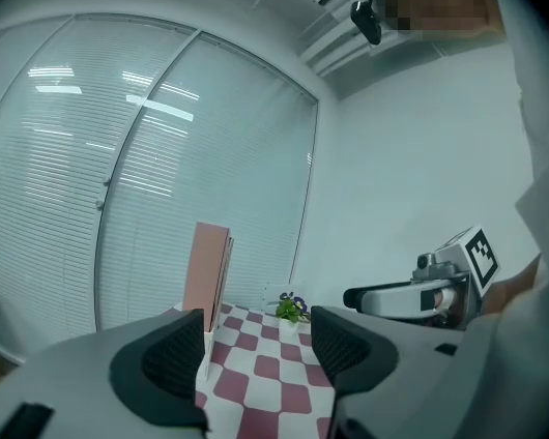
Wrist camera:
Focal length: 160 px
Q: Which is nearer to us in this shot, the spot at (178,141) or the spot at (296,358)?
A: The spot at (296,358).
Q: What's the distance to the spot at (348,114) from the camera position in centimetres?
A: 128.1 cm.
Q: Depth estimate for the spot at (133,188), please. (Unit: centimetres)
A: 52.0 cm.
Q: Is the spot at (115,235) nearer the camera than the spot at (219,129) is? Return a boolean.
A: True
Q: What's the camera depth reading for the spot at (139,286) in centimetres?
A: 51.0 cm.
